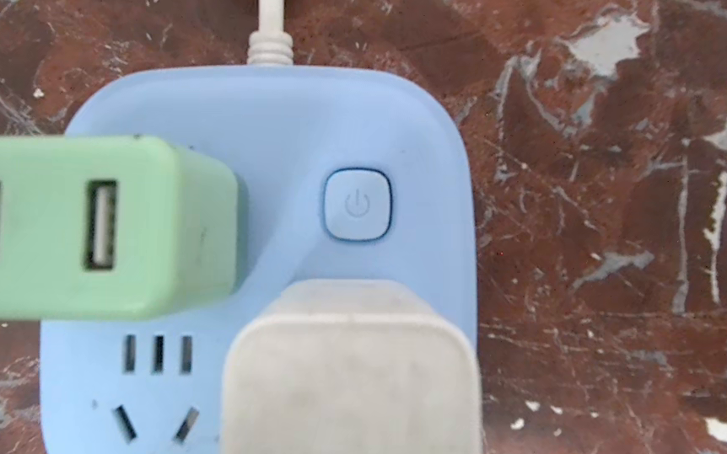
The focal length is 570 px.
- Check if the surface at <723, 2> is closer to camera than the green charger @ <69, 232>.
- No.
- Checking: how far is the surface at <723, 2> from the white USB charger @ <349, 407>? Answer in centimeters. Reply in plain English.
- Measured point to point, the surface at <723, 2> and the white USB charger @ <349, 407> are 15.4cm apart.
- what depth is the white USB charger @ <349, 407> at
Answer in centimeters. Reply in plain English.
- The white USB charger @ <349, 407> has a depth from the camera of 7.3cm.
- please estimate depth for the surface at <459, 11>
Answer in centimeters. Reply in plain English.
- The photo places the surface at <459, 11> at a depth of 15.8cm.
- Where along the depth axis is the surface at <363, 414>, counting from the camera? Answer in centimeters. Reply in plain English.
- The surface at <363, 414> appears at a camera distance of 7.3cm.
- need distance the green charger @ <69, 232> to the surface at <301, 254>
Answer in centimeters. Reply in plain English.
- Taking depth into account, the green charger @ <69, 232> and the surface at <301, 254> are 5.3cm apart.
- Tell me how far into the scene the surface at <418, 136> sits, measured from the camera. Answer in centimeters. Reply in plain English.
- The distance between the camera and the surface at <418, 136> comes out to 12.8cm.
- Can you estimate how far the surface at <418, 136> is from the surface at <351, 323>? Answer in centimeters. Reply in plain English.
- The surface at <351, 323> and the surface at <418, 136> sit about 6.4cm from each other.
